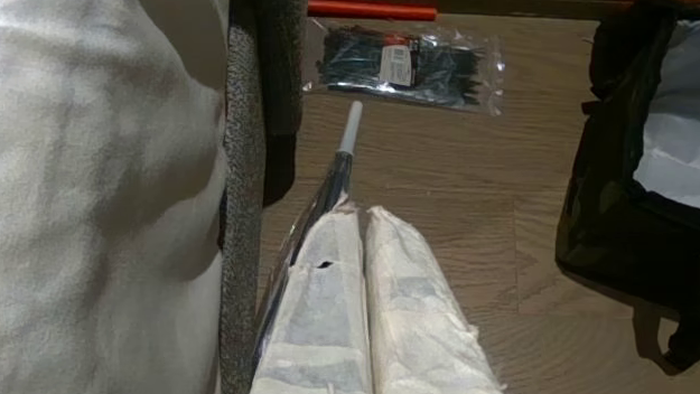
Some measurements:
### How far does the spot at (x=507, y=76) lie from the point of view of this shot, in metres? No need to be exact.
0.86

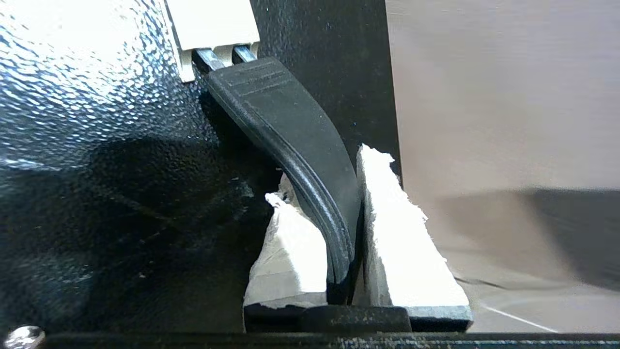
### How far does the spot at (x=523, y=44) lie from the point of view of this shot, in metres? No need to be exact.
0.23

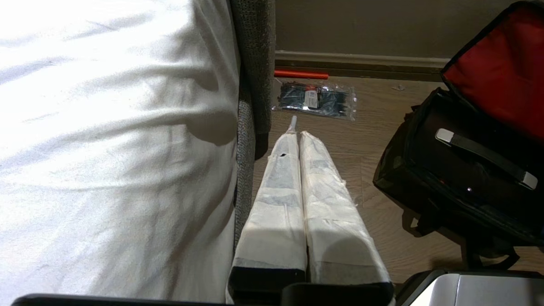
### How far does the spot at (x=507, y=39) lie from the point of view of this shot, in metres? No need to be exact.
0.51

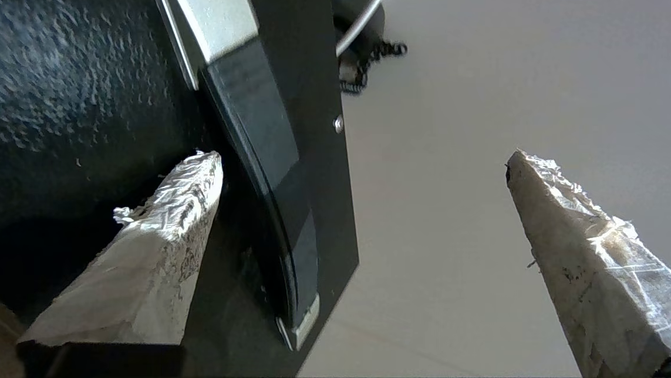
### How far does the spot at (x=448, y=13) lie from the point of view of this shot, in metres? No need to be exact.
0.46

